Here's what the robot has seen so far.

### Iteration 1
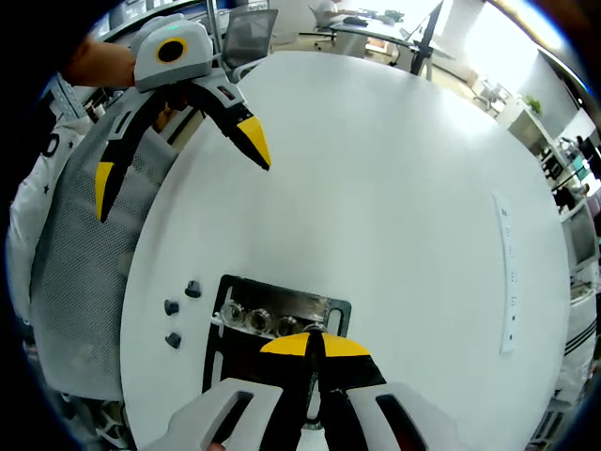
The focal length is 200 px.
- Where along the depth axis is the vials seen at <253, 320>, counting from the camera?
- 13.9 cm or so.

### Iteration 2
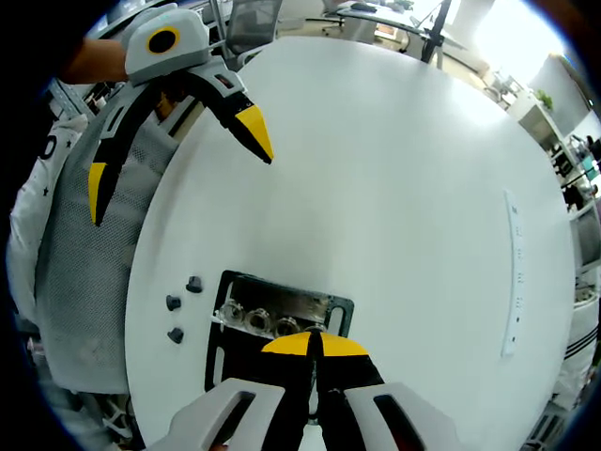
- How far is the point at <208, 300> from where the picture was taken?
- Around 18.6 cm.
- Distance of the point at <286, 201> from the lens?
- The depth is 21.4 cm.
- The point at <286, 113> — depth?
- Somewhere near 25.1 cm.
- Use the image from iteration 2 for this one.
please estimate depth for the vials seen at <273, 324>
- 13.7 cm, roughly.
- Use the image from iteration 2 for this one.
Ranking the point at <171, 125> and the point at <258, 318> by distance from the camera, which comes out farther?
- The point at <171, 125> is further.
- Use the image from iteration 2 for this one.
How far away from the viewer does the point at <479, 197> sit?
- Approximately 22.4 cm.
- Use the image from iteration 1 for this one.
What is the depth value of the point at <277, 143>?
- It's about 25.9 cm away.
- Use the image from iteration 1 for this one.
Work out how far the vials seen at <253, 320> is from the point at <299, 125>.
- About 27.6 cm apart.
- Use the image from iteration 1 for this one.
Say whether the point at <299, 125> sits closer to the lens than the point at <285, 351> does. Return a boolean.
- false
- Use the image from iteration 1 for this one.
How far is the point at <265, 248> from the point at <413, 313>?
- Estimated: 18.0 cm.
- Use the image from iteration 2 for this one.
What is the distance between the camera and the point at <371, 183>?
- Somewhere near 22.2 cm.
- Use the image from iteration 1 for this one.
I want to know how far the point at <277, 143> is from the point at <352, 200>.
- Straight line: 13.6 cm.
